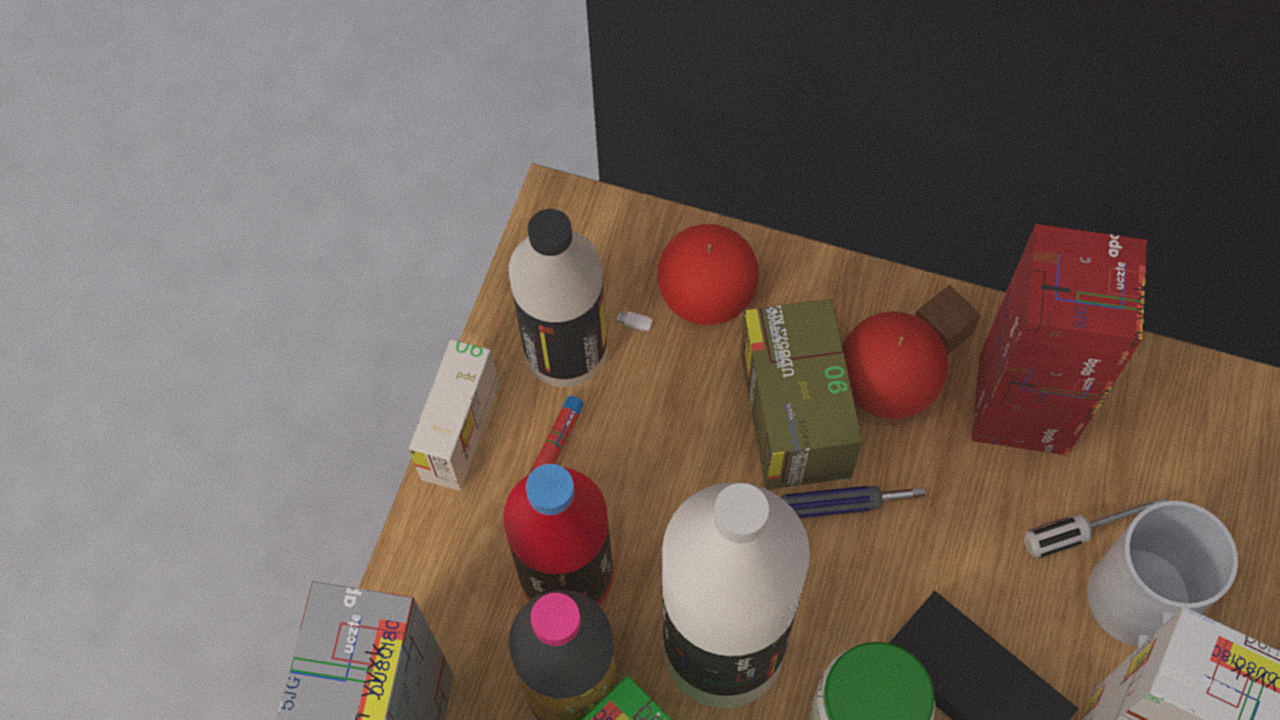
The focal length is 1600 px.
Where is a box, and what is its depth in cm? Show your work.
Position in the image: (799, 394)
Opposite edges: (784, 305), (817, 482)
Size in pixels = √((817 - 784)² + (482 - 305)²) = 180 px
Physical size ≈ 13.5 cm
Distance from the camera = focal length · physical size / size in pixels = 1600 · 13.5 / 180 = 120.0 cm
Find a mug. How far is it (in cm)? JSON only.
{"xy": [1167, 564], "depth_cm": 118.8}
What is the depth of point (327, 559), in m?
1.87
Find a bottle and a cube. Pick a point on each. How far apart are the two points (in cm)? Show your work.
Bottle: at (559, 533), depth ≈ 104.4 cm
Cube: at (950, 317), depth ≈ 123.9 cm
Difference in the image plane ≈ 32.7 cm
Depth difference = 123.9 - 104.4 = 19.5 cm
Total distance = √(difference in the image plane² + depth difference²) = √(32.7² + 19.5²) = 38.1 cm
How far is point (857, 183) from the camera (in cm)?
153.9
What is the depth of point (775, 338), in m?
1.19
